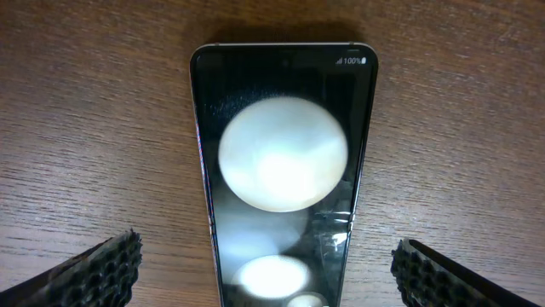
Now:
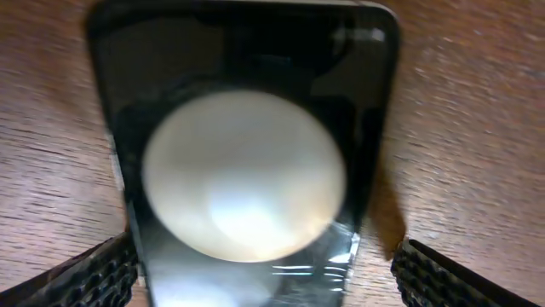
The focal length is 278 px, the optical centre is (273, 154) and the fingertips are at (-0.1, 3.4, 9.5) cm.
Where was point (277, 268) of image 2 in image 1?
[304, 216]
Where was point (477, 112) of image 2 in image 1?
[431, 103]
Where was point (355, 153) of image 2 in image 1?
[354, 133]
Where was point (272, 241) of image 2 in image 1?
[303, 194]
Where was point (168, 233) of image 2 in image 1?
[230, 192]
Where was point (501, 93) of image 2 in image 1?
[446, 90]
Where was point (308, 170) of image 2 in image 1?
[325, 145]
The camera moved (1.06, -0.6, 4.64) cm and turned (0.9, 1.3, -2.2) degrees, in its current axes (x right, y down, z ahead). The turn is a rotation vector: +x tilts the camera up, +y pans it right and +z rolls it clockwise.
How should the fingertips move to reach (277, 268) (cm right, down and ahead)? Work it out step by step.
Same point in image 1: (304, 216)
Lens distortion: small
Without the rotation = (304, 216) rotated by (-0.9, -1.3, 2.2) degrees = (295, 221)
Shift in y = 221 − 268 = -47 px
Pixels from centre = 221 − 154 = 67 px
Depth = (focal length × move down − pixels from centre × move ahead) ÷ shift = (278 × (-0.6) − 67 × 4.64) ÷ (-47) = (-166.8 − 310.88) ÷ (-47) = -477.68 ÷ (-47) = 10.2 cm
Right of the camera = (x − centre x) × depth ÷ focal length = (277 − 273) × 10.2 ÷ 278 = 0.1 cm
Down from the camera = (y − centre y) × depth ÷ focal length = (268 − 154) × 10.2 ÷ 278 = 4.2 cm
From the fingertips = (right, down, depth) − fingertips = (0.1, 4.2, 10.2) − (-0.1, 3.4, 9.5) = (0.2, 0.8, 0.7) cm
Between the fingers? maybe
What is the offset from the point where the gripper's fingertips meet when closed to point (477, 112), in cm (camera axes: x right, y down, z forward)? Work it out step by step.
Same point in image 1: (431, 103)
Lens distortion: small
Without the rotation = (431, 103) rotated by (-0.9, -1.3, 2.2) degrees = (424, 114)
Shift in x = 424 − 477 = -53 px
Pixels from centre = 424 − 273 = 151 px
Depth = (focal length × move right − pixels from centre × move ahead) ÷ shift = (278 × 1.06 − 151 × 4.64) ÷ (-53) = (294.68 − 700.64) ÷ (-53) = -405.96 ÷ (-53) = 7.7 cm
Right of the camera = (x − centre x) × depth ÷ focal length = (477 − 273) × 7.7 ÷ 278 = 5.7 cm
Down from the camera = (y − centre y) × depth ÷ focal length = (112 − 154) × 7.7 ÷ 278 = -1.2 cm
From the fingertips = (right, down, depth) − fingertips = (5.7, -1.2, 7.7) − (-0.1, 3.4, 9.5) = (5.8, -4.6, -1.8) cm
Between the fingers? no
